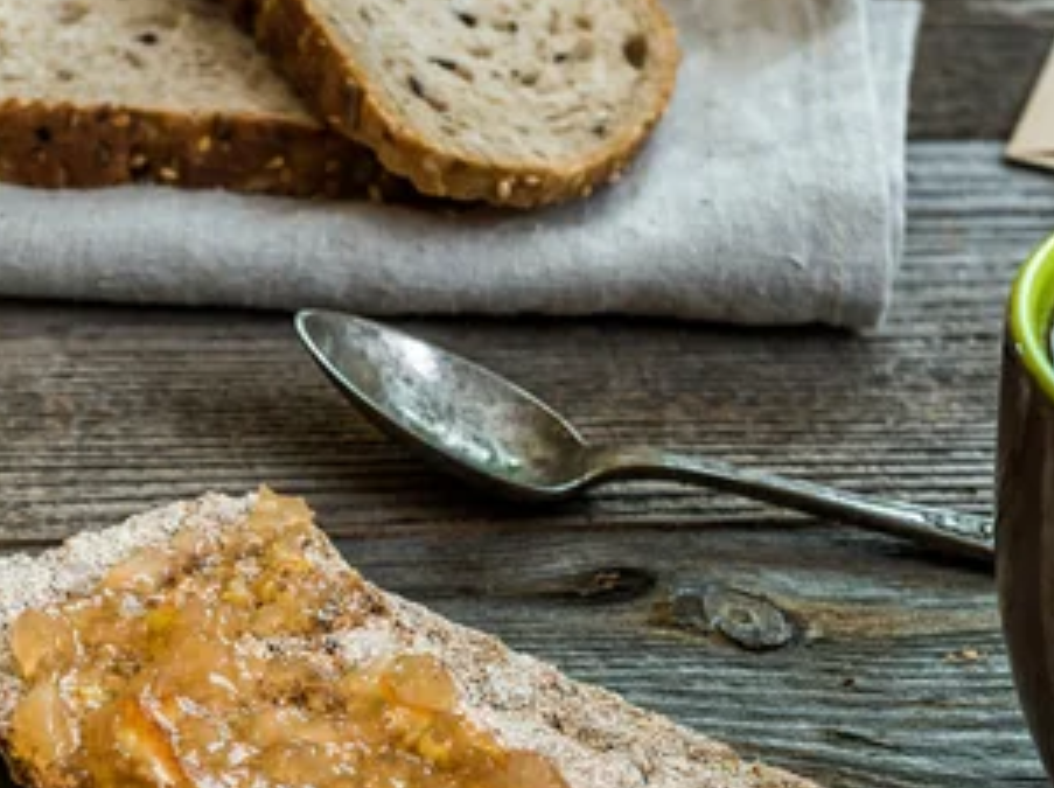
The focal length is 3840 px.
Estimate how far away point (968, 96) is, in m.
0.772
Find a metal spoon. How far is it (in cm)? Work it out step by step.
Location: (555, 446)
Edge pixels: (302, 341), (989, 558)
Span in the image = sqrt((989 - 302)^2 + (558 - 341)^2) = 720 px
Real span: about 12.2 cm
Distance = focal length * real span / span in the image = 3840 * 12.2 / 720 = 65.1 cm
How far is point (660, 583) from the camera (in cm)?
62.7
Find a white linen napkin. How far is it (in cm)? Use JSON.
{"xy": [642, 246], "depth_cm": 69.6}
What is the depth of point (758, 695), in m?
0.603
